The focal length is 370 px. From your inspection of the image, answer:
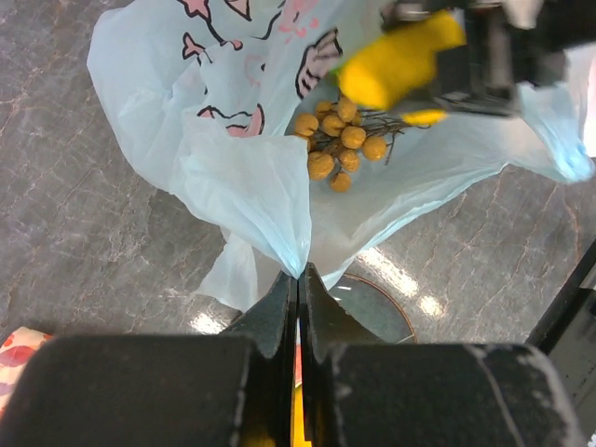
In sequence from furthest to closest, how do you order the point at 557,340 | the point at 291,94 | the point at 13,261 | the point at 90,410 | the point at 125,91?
the point at 557,340, the point at 13,261, the point at 125,91, the point at 291,94, the point at 90,410

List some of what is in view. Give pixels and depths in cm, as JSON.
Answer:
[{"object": "thin blue plastic bag", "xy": [250, 177], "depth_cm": 14.8}]

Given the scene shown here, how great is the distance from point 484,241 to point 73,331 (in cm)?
46.5

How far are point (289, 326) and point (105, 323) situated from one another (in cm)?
34.8

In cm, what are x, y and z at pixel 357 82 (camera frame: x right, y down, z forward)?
(3.5, -9.3, 23.8)

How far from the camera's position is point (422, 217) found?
0.428 m

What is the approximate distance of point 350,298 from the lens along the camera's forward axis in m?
0.396

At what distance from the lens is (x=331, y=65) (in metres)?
0.238

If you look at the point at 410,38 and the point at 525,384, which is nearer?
the point at 525,384

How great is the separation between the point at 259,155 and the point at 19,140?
333mm

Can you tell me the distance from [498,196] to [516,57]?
346 mm

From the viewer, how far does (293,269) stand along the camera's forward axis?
13.0 centimetres

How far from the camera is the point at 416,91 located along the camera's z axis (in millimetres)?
213

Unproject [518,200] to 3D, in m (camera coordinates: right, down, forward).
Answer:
(0.268, -0.030, 0.451)

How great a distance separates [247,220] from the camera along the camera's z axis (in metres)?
0.141

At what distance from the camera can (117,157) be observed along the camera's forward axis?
369 mm

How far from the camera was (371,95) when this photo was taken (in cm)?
23.9

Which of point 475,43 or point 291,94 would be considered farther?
point 291,94
